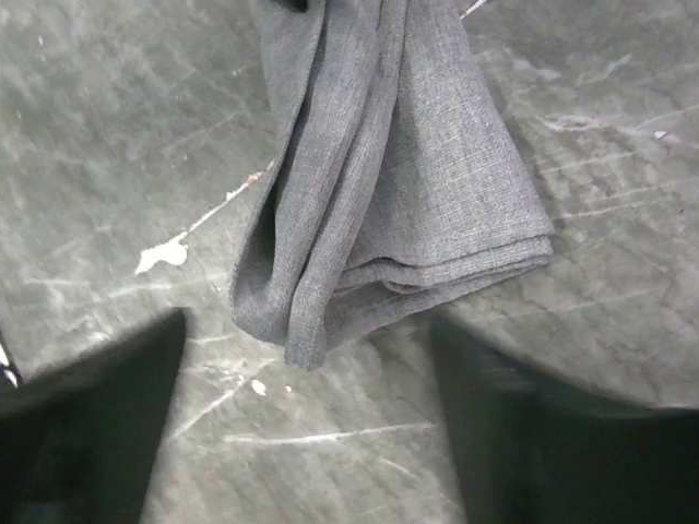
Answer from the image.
- What forward advance puts the fingertips level with the soft plain grey cloth napkin at (400, 217)? Tell me briefly.
- Approx. 5.1 cm.
- Check whether the soft plain grey cloth napkin at (400, 217) lies right of the TCP.
- Yes
